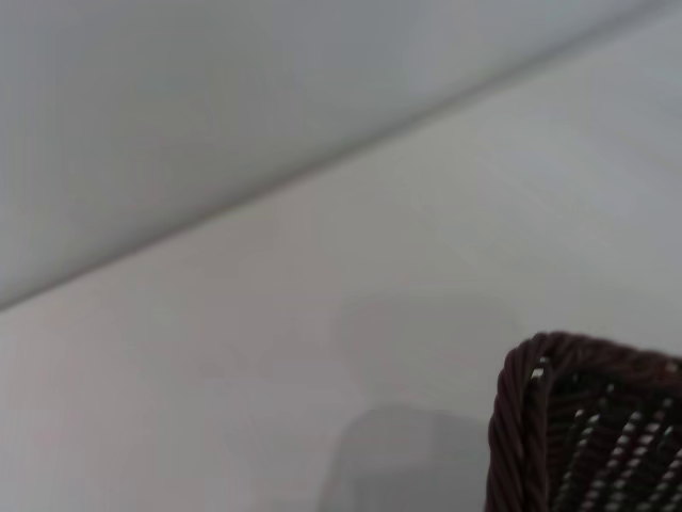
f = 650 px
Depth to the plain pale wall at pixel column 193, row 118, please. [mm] 346 millimetres
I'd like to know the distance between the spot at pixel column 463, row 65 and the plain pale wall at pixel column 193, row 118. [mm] 212 millimetres
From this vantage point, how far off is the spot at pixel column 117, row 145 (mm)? 329 millimetres
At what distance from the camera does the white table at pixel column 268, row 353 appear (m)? 0.347 metres
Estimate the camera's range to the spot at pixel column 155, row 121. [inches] 13.0 inches
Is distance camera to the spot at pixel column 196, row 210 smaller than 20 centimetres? no
